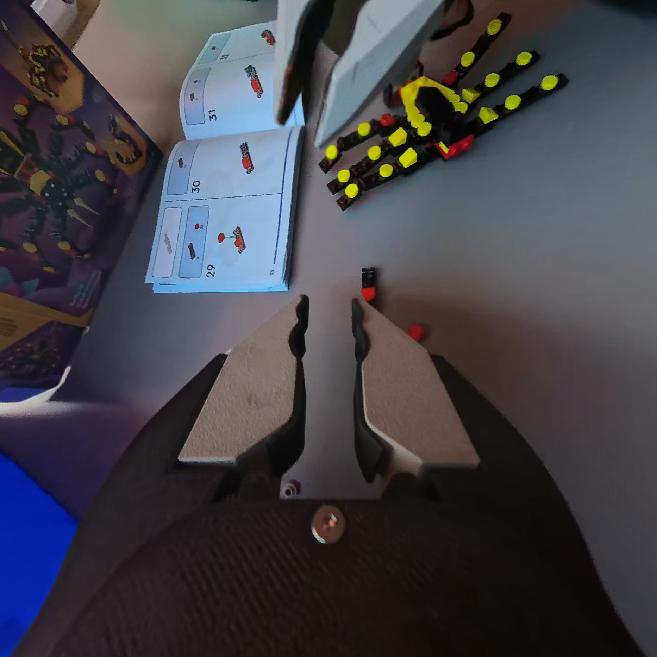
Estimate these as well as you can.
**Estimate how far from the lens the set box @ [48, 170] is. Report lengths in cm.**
17.1 centimeters.

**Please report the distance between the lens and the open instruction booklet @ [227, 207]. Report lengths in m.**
0.201 meters.

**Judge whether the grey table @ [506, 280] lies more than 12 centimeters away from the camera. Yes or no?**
yes

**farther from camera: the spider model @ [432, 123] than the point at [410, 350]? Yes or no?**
yes

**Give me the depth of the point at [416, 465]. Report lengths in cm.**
Roughly 6.3 centimeters.

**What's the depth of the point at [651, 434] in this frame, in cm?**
12.8 centimeters, roughly.

